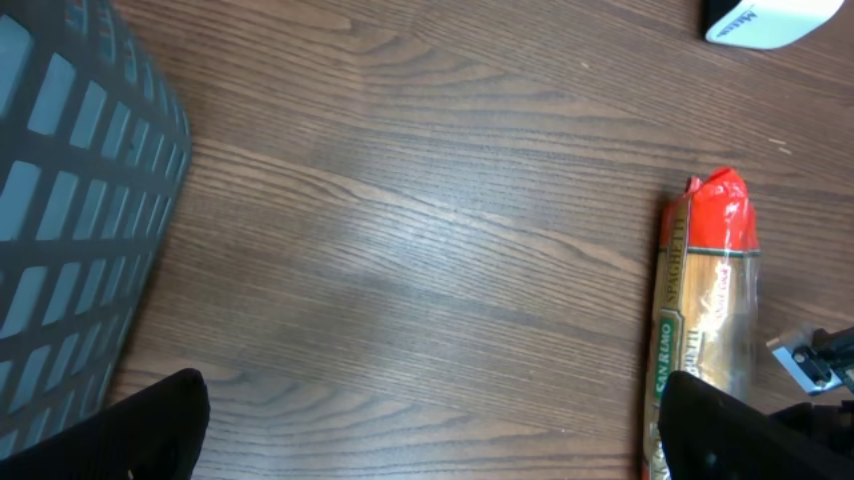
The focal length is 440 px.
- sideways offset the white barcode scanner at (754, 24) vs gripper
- 27.9 centimeters right
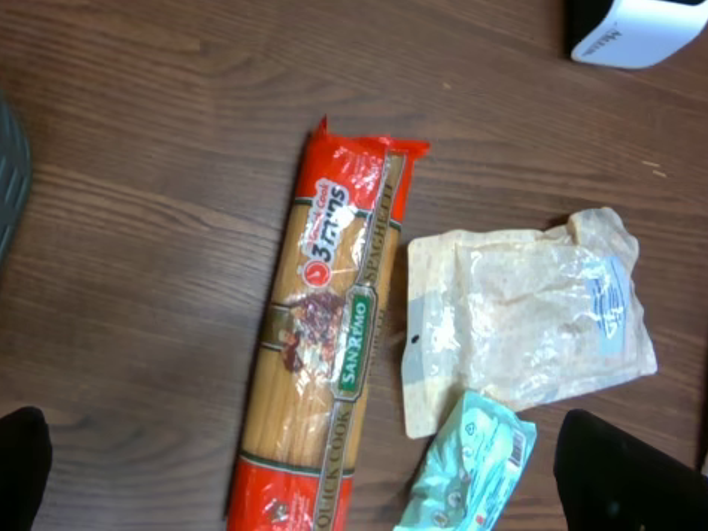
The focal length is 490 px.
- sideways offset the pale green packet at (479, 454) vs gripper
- 13.5 centimeters right
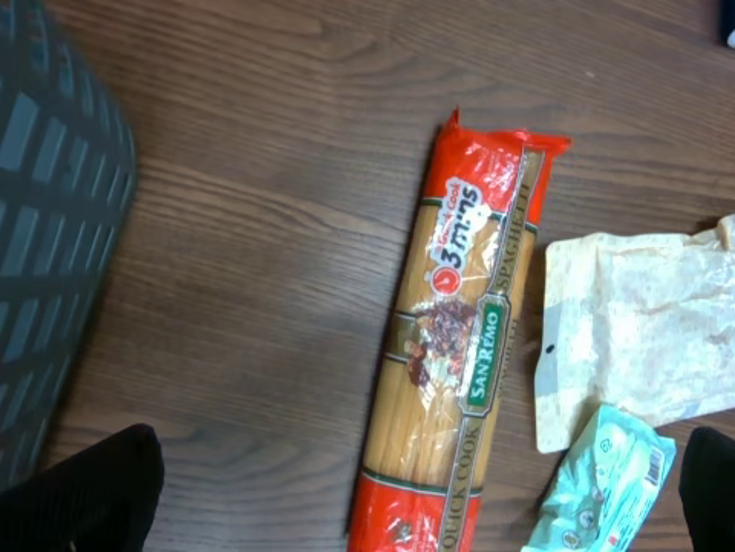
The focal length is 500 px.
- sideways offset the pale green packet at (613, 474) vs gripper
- 13.8 centimeters right
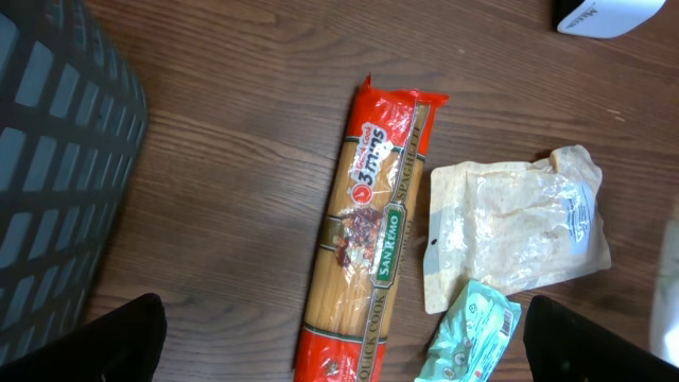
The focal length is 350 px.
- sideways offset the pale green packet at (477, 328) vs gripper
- 13.8 centimeters right
